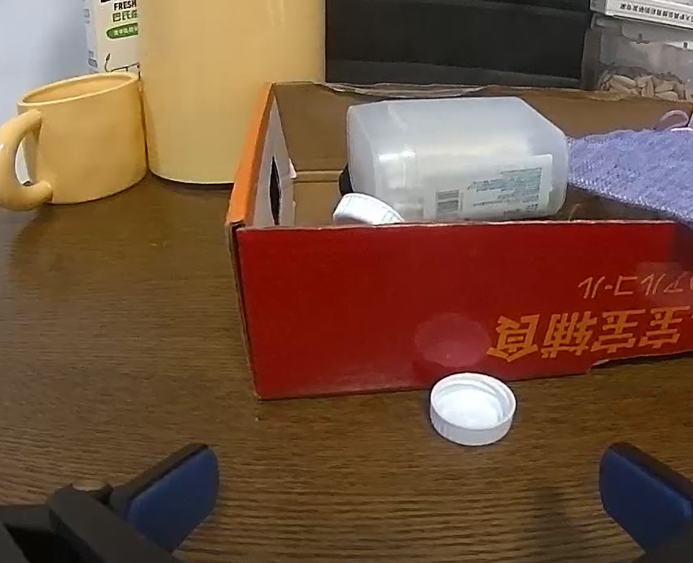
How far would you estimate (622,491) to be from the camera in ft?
0.382

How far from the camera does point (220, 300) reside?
11.22 inches

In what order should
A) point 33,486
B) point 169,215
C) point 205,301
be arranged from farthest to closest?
point 169,215 → point 205,301 → point 33,486

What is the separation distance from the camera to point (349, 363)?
8.37 inches

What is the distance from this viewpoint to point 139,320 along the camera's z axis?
27.0 centimetres

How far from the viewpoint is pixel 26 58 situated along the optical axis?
63.4cm

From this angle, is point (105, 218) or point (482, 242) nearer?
point (482, 242)

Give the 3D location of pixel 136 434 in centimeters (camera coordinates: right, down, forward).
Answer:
(-7.8, 5.5, 20.6)

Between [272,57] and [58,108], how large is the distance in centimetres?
15.1

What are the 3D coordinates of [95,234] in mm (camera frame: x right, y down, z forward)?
(-160, -30, 356)

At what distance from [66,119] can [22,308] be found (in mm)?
152

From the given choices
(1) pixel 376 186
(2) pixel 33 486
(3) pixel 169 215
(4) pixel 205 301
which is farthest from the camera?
(3) pixel 169 215

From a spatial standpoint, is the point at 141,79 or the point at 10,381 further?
the point at 141,79

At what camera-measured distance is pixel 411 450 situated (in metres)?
0.198

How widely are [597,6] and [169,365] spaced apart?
42.6cm

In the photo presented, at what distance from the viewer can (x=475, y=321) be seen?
20.6cm

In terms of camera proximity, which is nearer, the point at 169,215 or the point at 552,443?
the point at 552,443

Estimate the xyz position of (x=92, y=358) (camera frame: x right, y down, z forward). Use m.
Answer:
(-0.112, 0.033, 0.245)

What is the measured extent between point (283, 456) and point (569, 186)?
0.160m

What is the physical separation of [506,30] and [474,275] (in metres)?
0.368

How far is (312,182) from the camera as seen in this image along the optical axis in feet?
1.343

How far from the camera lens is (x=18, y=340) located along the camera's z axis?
257 mm

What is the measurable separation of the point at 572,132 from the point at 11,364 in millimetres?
374
